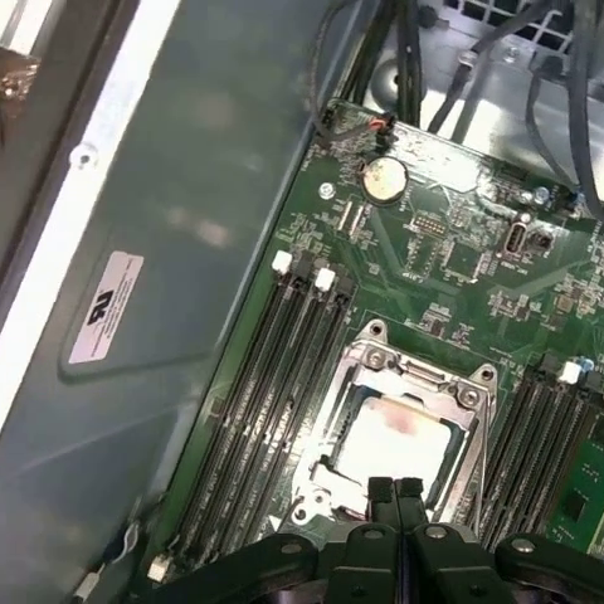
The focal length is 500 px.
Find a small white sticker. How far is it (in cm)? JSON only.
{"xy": [93, 342], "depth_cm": 12.8}
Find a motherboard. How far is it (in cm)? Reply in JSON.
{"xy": [448, 330], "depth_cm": 23.4}
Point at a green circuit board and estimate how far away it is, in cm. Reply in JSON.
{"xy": [585, 295], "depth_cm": 23.3}
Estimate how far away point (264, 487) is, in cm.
23.1
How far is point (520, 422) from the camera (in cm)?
22.9
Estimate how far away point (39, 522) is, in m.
0.139
